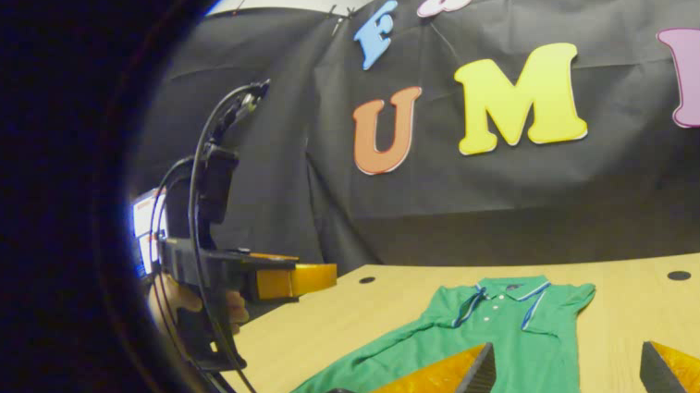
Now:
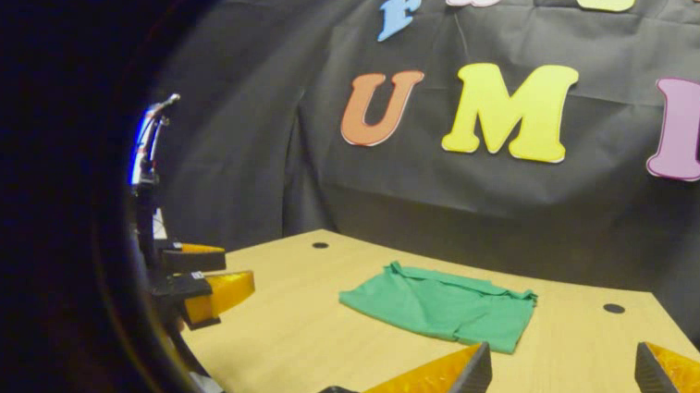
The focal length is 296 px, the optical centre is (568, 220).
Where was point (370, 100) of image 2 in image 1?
[375, 127]
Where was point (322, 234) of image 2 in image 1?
[366, 269]
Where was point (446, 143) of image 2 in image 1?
[464, 148]
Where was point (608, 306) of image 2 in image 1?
[672, 274]
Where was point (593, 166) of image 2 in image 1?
[619, 133]
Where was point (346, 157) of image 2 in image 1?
[369, 189]
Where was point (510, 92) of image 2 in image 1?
[513, 80]
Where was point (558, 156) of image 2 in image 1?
[581, 131]
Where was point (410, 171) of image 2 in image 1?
[435, 185]
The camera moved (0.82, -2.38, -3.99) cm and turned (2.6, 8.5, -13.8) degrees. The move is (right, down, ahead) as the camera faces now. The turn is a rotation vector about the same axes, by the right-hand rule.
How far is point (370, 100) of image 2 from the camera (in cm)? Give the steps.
Match in image 1: (375, 127)
Lens distortion: too large to triangulate
Depth by eye ≈ 76.8 cm
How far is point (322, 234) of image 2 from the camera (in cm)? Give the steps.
Match in image 1: (366, 269)
Lens distortion: too large to triangulate
Depth by eye ≈ 75.9 cm
